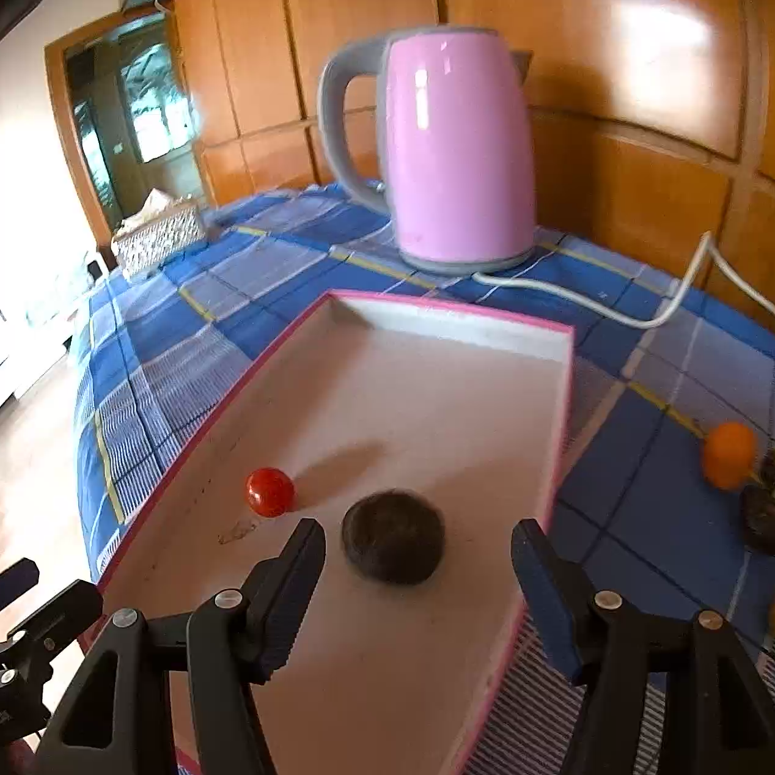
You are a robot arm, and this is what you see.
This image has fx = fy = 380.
Exceeds 2 centimetres in width: the dark round fruit?

yes

dist the pink electric kettle at column 459, row 149 to the red tomato at column 271, row 491?

28.7 centimetres

Quick check: how far is the dark round fruit at column 394, row 544 from the pink-rimmed tray at column 474, row 322?

16.2 centimetres

